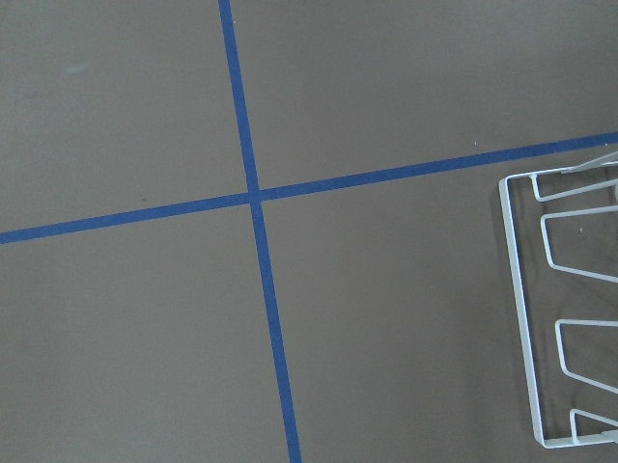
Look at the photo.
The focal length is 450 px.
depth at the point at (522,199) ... 39.3 centimeters
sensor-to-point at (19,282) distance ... 40.5 centimeters
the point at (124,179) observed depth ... 40.5 centimeters
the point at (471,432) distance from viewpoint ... 38.4 centimeters
